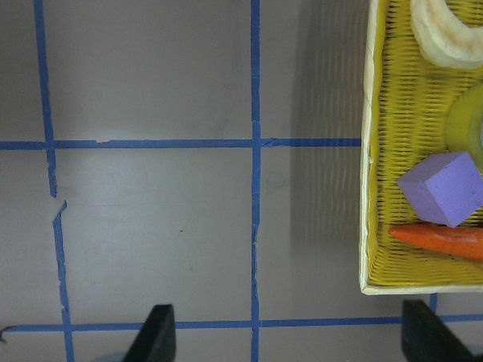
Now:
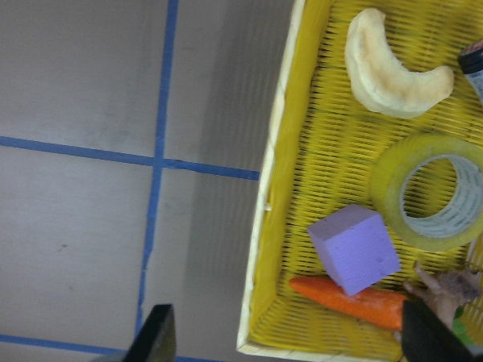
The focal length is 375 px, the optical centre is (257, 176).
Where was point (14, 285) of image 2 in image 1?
[139, 274]
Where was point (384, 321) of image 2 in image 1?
[480, 252]
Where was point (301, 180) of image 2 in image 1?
[384, 139]
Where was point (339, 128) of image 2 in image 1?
[411, 88]
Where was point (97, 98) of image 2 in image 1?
[200, 94]
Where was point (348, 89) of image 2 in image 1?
[416, 52]
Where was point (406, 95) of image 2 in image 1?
[472, 47]
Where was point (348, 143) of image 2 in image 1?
[421, 101]
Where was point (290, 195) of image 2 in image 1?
[378, 153]
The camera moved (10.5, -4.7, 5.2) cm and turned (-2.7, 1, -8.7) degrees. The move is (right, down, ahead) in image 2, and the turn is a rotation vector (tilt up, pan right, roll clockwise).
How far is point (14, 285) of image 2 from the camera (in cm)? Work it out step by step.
Same point in image 1: (139, 274)
Lens distortion: small
Without the rotation = (139, 274) rotated by (2.7, -1, 8.7) degrees = (121, 237)
Disparity in x = 121 - 14 = 107 px
Pixels from centre = 121 - 257 = -136 px
Depth = (focal length * move right - pixels from centre * move ahead) / disparity = (375 * 10.5 - (-136) * 5.2) / 107 = (3937.5 - (-707.2)) / 107 = 4644.7 / 107 = 43.4 cm
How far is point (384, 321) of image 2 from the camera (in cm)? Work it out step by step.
Same point in image 1: (480, 252)
Lens distortion: small
Without the rotation = (480, 252) rotated by (2.7, -1, 8.7) degrees = (457, 265)
Disparity in x = 457 - 384 = 73 px
Pixels from centre = 457 - 257 = 200 px
Depth = (focal length * move right - pixels from centre * move ahead) / disparity = (375 * 10.5 - 200 * 5.2) / 73 = (3937.5 - 1040) / 73 = 2897.5 / 73 = 39.7 cm
